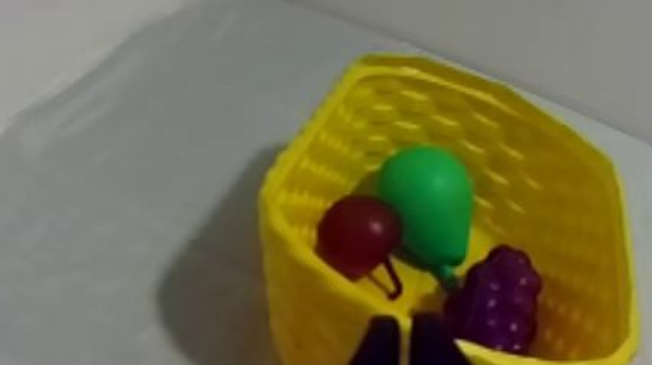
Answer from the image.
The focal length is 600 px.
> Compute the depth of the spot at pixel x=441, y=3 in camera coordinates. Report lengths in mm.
Around 649 millimetres.
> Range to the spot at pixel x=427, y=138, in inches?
Around 16 inches.
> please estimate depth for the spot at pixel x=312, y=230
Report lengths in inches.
Around 14 inches.
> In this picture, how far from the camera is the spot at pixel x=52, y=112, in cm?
Around 43 centimetres.
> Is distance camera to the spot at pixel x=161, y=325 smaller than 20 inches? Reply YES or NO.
YES.
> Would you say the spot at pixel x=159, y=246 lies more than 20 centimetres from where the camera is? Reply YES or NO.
YES.
